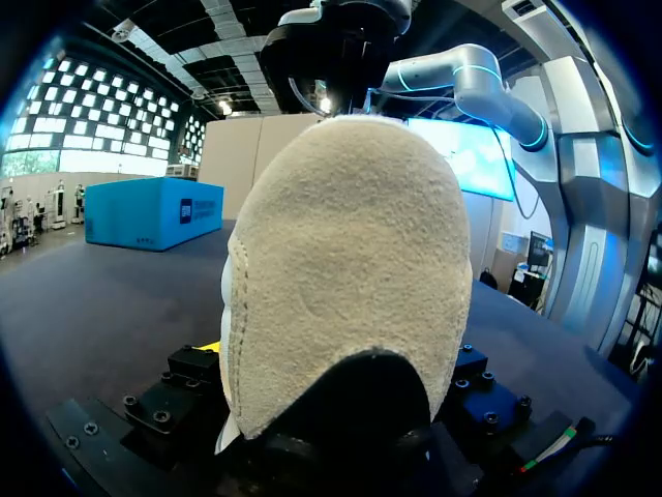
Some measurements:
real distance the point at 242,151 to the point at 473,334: 2.7 meters
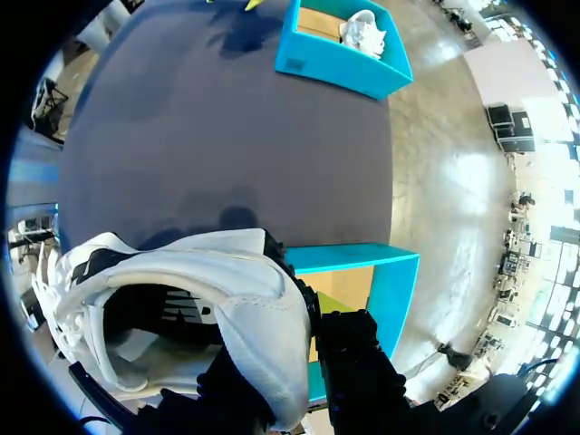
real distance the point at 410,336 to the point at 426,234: 1.4 meters
